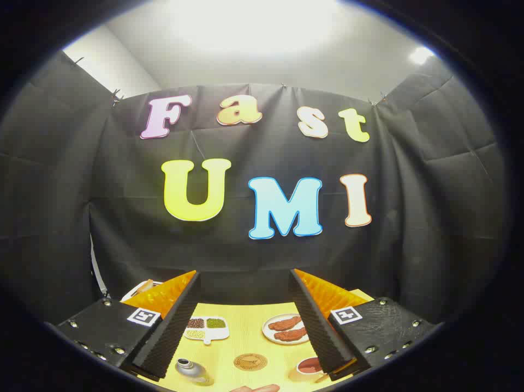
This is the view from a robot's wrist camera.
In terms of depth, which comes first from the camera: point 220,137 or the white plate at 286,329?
Looking at point 220,137 and the white plate at 286,329, the camera sits closer to the white plate at 286,329.
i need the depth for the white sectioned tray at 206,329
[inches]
In camera coordinates, the white sectioned tray at 206,329 has a depth of 16.8 inches.
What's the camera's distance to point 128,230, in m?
Point 128,230 has a depth from the camera of 0.663 meters.
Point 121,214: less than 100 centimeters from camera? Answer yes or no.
yes
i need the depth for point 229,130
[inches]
Looking through the camera, point 229,130 is about 31.3 inches away.
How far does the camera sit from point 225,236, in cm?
Looking through the camera, point 225,236 is about 71.8 centimeters away.
